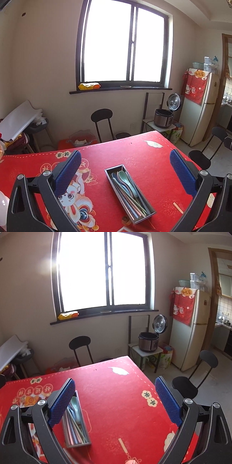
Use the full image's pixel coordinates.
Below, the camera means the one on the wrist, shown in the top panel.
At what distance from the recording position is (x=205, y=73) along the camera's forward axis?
3.799 ft

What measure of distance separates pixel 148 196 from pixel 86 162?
0.36 meters

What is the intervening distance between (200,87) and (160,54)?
850 millimetres

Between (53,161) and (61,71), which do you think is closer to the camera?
(53,161)

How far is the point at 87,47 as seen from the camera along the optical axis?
1116mm

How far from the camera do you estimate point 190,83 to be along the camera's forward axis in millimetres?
1499

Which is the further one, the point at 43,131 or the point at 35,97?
the point at 43,131

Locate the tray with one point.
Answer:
[144, 217]

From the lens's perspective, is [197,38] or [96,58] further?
[197,38]

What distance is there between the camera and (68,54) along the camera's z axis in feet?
3.23

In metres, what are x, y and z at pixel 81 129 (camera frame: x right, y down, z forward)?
(-0.454, 0.169, 1.370)

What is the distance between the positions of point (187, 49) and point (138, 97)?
138.4 cm

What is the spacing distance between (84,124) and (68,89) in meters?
0.49

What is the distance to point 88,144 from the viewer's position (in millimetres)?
1274

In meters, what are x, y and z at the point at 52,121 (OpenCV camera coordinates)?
(-0.777, 0.061, 1.179)

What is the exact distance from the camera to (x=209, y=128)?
161.9 cm

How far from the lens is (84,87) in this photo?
3.909 feet

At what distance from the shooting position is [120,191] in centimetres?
39.1
